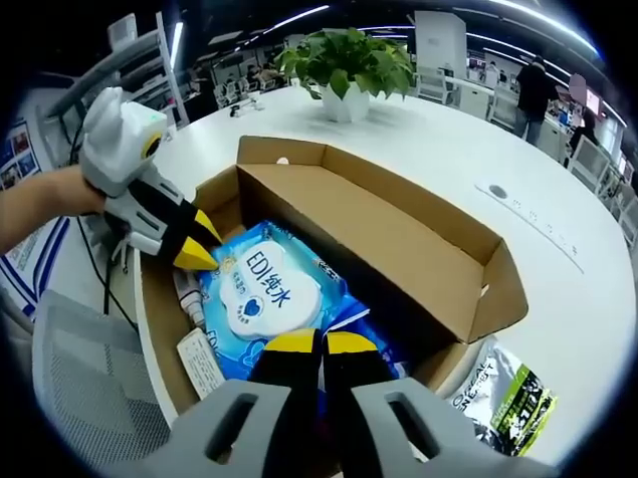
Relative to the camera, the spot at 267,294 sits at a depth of 15.2 centimetres.
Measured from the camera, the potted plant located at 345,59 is 37.3 centimetres away.
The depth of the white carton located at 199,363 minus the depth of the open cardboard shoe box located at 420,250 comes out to -5.3 centimetres.
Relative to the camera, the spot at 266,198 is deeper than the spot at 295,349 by 12.3 centimetres.
